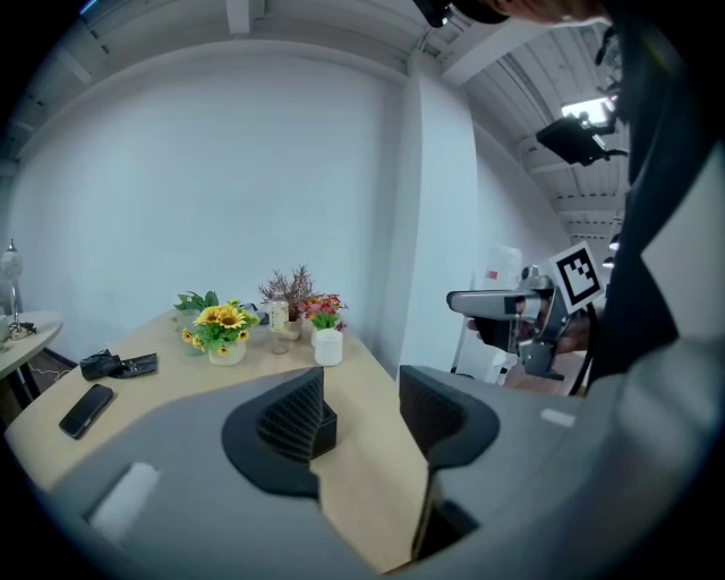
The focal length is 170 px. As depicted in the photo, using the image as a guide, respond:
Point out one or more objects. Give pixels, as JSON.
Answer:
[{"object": "box", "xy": [325, 420]}]

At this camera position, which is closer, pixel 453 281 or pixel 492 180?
pixel 453 281

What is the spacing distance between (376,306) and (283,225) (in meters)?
0.770

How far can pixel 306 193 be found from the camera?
2.903ft

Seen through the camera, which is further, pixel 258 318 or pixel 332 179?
pixel 332 179

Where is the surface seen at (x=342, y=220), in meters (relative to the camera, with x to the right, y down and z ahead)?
(-0.109, -0.406, 0.988)

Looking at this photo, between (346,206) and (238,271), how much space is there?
72.7 cm

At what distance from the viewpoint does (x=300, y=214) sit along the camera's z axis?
897 millimetres

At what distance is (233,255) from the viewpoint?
2.642 ft

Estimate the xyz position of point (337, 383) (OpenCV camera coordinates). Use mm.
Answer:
(-64, 259, 423)

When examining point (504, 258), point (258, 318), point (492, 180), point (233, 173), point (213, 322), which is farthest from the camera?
point (492, 180)

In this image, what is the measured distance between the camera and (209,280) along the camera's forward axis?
77.3 centimetres

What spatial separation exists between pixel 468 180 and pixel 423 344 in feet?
3.785

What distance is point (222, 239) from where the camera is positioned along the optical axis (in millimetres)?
769

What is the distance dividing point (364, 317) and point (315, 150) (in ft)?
3.650

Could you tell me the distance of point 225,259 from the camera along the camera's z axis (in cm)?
79.3

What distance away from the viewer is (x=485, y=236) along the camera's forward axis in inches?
53.28

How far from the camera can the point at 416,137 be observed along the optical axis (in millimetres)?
870
